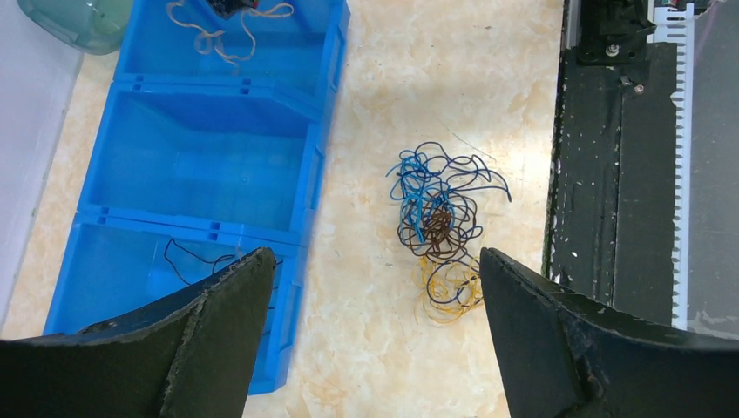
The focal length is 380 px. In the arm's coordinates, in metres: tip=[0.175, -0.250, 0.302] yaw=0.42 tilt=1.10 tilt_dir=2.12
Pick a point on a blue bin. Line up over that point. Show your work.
Blue bin: at (206, 161)
Going straight down, the gripper lands at: (442, 279)
Error right in the picture ≈ -0.307 m
Error up in the picture ≈ 0.159 m
Picture right, in the arm's axes = (cos(yaw), sin(yaw)) = (cos(0.42), sin(0.42)) = (0.913, 0.408)
Picture up, in the arm's axes = (-sin(yaw), cos(yaw)) = (-0.408, 0.913)
Move = error right × picture right + error up × picture up = -0.307 × (0.913, 0.408) + 0.159 × (-0.408, 0.913) = (-0.345, 0.020) m
New position = tip + move = (0.175, -0.250) + (-0.345, 0.020) = (-0.170, -0.230) m
Length of the move = √((-0.345)² + 0.020²) = 0.346 m
Already lined up (within 0.02 m)? 0.346 ≥ 0.02, so no
